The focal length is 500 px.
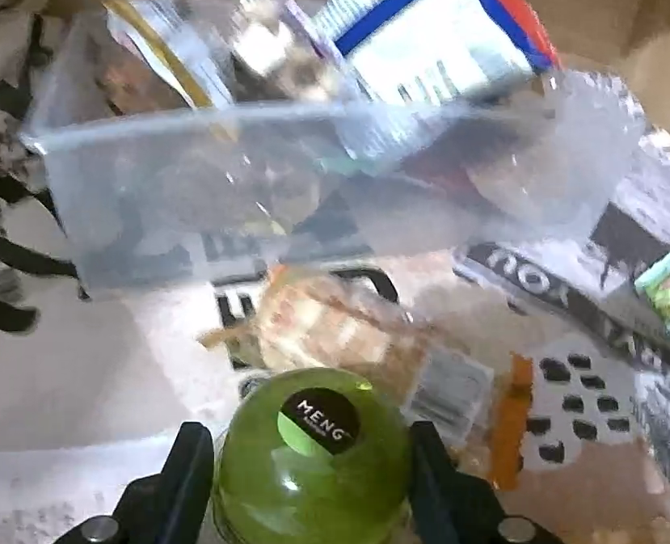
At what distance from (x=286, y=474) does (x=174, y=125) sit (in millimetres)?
100

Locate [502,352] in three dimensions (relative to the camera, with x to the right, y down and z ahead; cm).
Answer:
(6.4, 3.0, 18.0)

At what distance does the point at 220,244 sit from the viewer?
0.178 m

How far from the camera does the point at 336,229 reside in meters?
0.193

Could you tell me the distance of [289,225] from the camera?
184mm

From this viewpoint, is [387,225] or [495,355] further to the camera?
[387,225]

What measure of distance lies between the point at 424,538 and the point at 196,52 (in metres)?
0.152

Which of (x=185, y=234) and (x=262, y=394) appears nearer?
(x=262, y=394)

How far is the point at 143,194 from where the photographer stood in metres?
0.149

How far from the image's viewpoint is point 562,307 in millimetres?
203

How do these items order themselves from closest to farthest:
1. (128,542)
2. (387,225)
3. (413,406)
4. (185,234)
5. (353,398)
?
(128,542) → (353,398) → (413,406) → (185,234) → (387,225)

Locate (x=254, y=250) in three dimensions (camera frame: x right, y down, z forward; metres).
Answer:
(-0.030, -0.008, 0.187)

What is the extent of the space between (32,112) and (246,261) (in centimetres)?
9.7

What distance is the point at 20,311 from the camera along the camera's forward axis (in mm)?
161

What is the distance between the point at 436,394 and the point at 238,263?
0.303 feet

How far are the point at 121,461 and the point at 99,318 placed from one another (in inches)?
2.33

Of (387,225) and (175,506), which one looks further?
(387,225)

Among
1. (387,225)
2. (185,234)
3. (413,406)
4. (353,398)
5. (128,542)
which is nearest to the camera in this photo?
(128,542)

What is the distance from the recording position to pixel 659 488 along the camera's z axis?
13.9 centimetres

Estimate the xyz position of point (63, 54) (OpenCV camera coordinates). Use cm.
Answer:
(-11.0, -9.2, 16.9)

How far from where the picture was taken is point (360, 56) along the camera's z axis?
0.172 m

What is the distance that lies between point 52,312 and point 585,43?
0.478 meters

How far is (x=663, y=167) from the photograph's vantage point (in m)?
0.356
